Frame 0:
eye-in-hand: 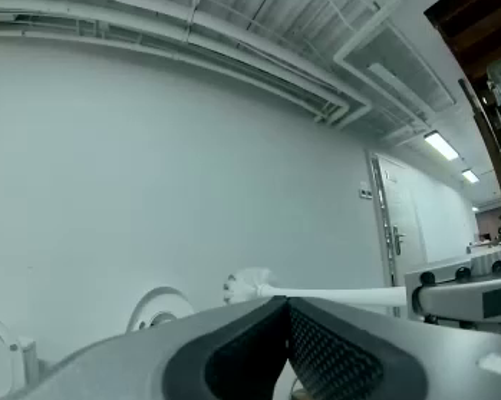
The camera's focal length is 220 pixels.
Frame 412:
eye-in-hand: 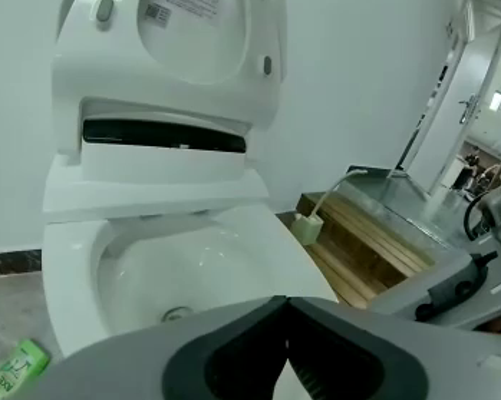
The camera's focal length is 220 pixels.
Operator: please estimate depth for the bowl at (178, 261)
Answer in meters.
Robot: 0.45
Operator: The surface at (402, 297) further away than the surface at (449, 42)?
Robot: no
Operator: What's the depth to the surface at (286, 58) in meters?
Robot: 0.41
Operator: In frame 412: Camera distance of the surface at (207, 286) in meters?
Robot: 0.46
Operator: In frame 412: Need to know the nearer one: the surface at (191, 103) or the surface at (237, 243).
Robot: surface at (191, 103)
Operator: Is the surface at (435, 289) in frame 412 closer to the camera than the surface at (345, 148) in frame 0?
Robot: yes
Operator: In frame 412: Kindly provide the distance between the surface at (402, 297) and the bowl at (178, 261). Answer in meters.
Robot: 0.42
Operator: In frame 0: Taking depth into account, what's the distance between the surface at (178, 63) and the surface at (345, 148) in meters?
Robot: 1.75
